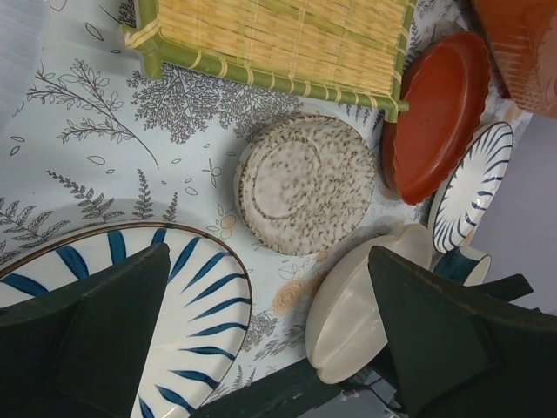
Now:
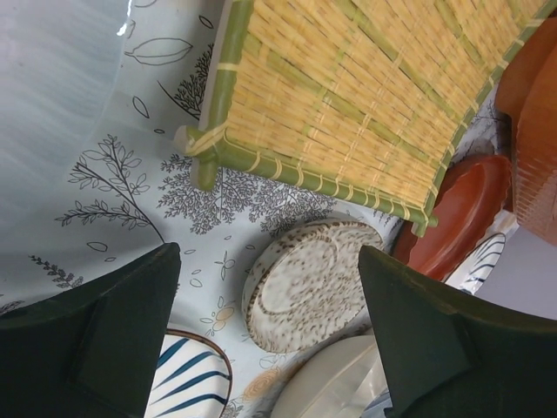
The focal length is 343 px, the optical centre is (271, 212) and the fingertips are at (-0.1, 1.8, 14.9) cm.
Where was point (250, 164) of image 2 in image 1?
[193, 60]
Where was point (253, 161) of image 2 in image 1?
[195, 57]
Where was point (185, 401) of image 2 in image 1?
[215, 305]
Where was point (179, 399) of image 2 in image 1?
[209, 303]
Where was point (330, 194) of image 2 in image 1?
[286, 91]
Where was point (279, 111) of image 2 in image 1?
[209, 13]
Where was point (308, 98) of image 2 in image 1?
[234, 0]
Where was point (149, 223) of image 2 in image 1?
[132, 136]
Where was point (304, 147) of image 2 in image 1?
[245, 47]
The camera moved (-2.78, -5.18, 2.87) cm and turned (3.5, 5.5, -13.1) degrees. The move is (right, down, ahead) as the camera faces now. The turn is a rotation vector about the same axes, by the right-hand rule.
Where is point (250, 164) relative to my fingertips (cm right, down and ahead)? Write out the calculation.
In image 1: (193, 60)
Lens distortion: small
Corrected for the turn = (193, 60) rotated by (-3.5, -5.5, 13.1) degrees = (195, 64)
Parallax in y = 64 - 164 = -100 px
Pixels from centre = 64 - 212 = -148 px
Depth = (focal length × move down - pixels from centre × move ahead) / parallax = (343 × (-5.18) - (-148) × 2.87) / (-100) = (-1776.74 - (-424.76)) / (-100) = -1351.98 / (-100) = 13.5 cm
Right of the camera = (x - centre x) × depth / focal length = (250 - 271) × 13.5 / 343 = -0.8 cm
Down from the camera = (y - centre y) × depth / focal length = (164 - 212) × 13.5 / 343 = -1.9 cm
From the fingertips = (right, down, depth) - fingertips = (-0.8, -1.9, 13.5) - (-0.1, 1.8, 14.9) = (-0.7, -3.7, -1.4) cm
Between the fingers? no
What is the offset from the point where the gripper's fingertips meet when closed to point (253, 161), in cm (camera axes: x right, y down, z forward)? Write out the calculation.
In image 1: (195, 57)
Lens distortion: small
Corrected for the turn = (195, 57) rotated by (-3.5, -5.5, 13.1) degrees = (197, 62)
Parallax in y = 62 - 161 = -99 px
Pixels from centre = 62 - 212 = -150 px
Depth = (focal length × move down - pixels from centre × move ahead) / parallax = (343 × (-5.18) - (-150) × 2.87) / (-99) = (-1776.74 - (-430.5)) / (-99) = -1346.24 / (-99) = 13.6 cm
Right of the camera = (x - centre x) × depth / focal length = (253 - 271) × 13.6 / 343 = -0.7 cm
Down from the camera = (y - centre y) × depth / focal length = (161 - 212) × 13.6 / 343 = -2.0 cm
From the fingertips = (right, down, depth) - fingertips = (-0.7, -2.0, 13.6) - (-0.1, 1.8, 14.9) = (-0.6, -3.8, -1.3) cm
Between the fingers? no
